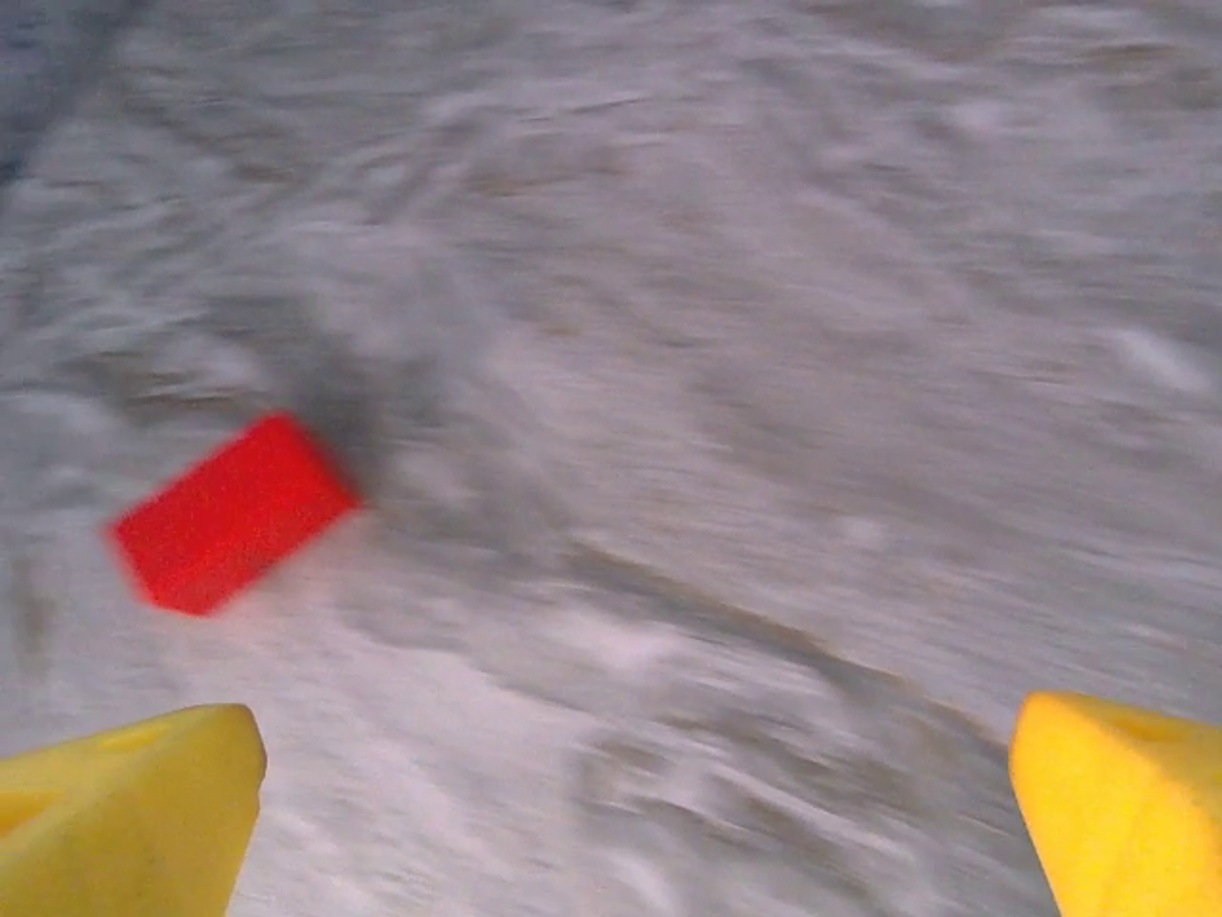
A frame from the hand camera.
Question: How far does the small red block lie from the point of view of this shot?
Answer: About 0.216 meters.

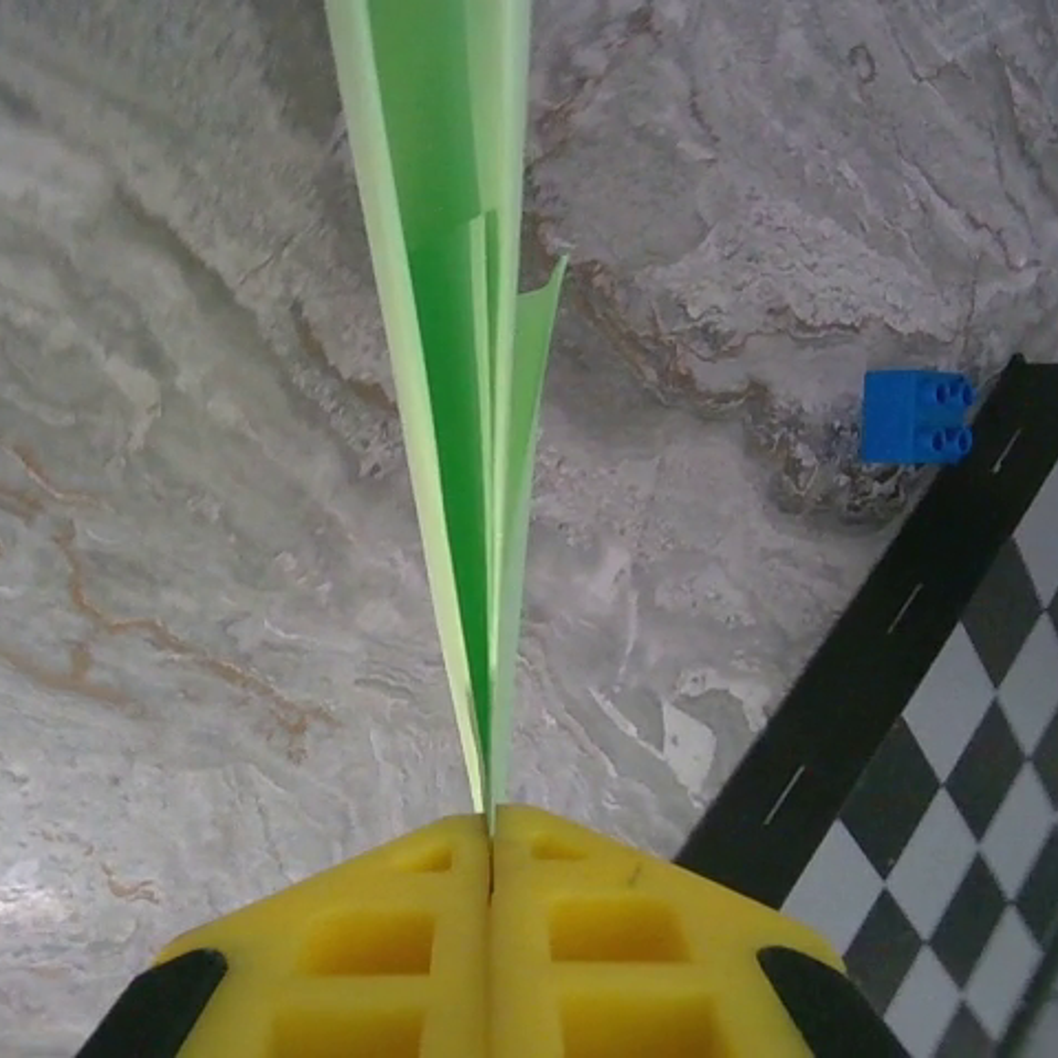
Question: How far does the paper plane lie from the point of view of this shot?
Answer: About 0.089 meters.

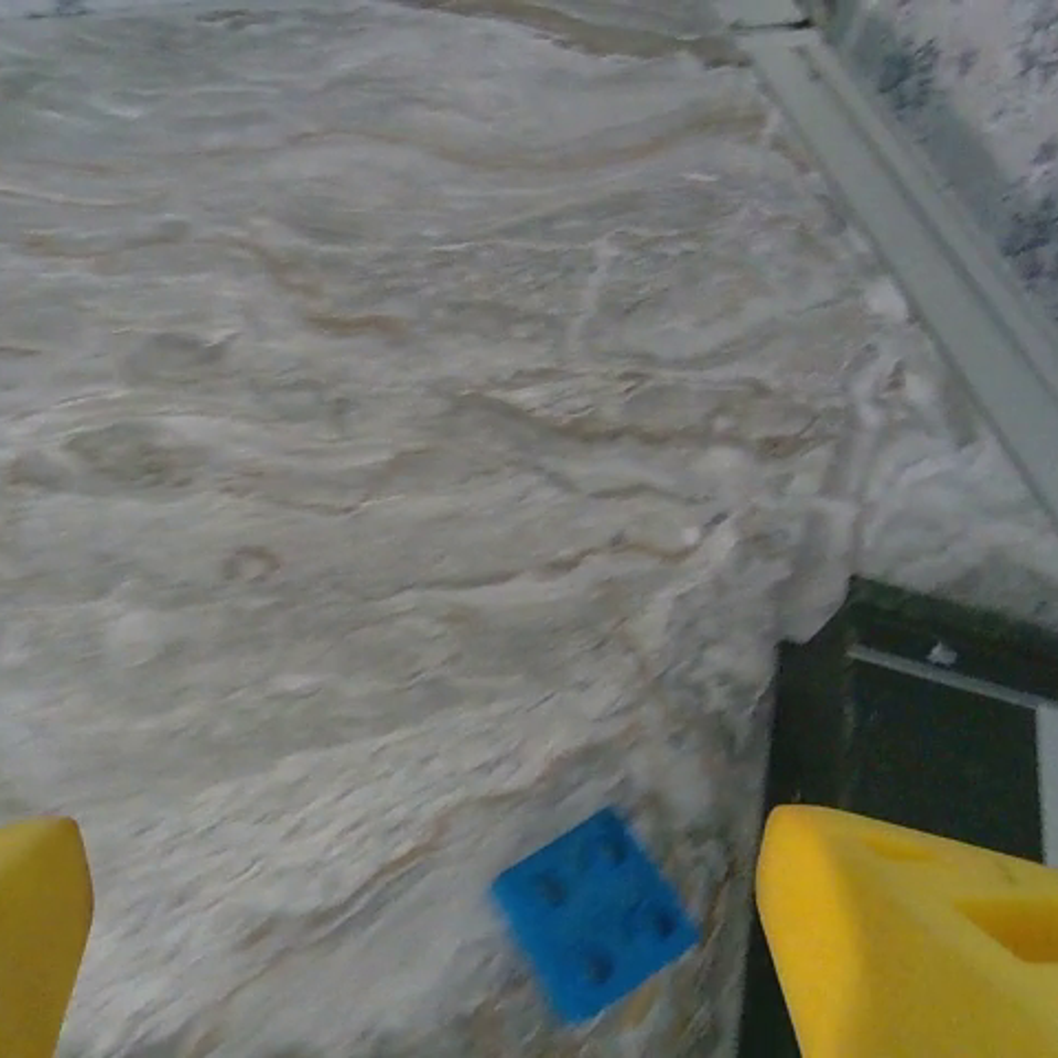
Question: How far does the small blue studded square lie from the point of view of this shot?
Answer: About 0.176 meters.

